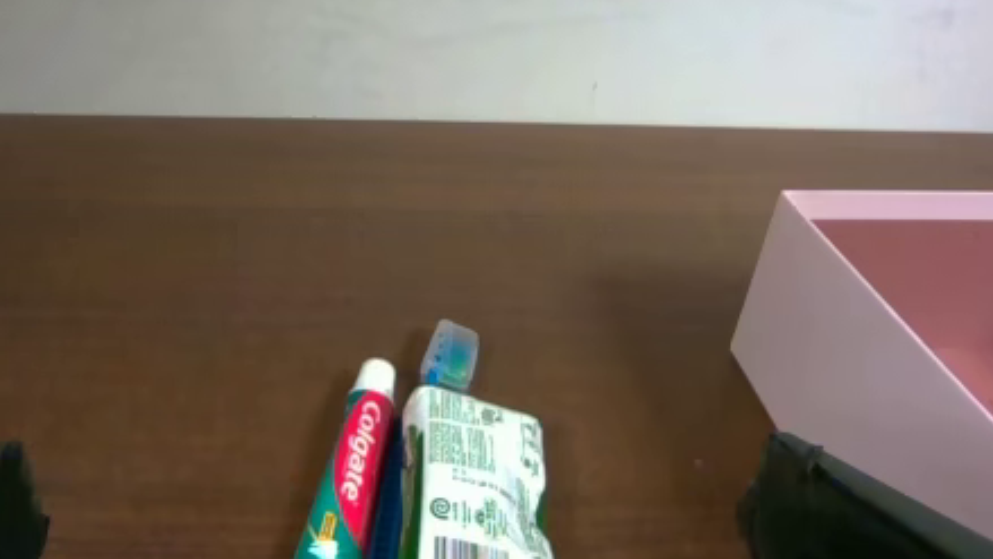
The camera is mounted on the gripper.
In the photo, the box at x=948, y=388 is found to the right of the gripper.
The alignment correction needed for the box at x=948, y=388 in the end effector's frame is 6.8 inches right and 3.0 inches down.
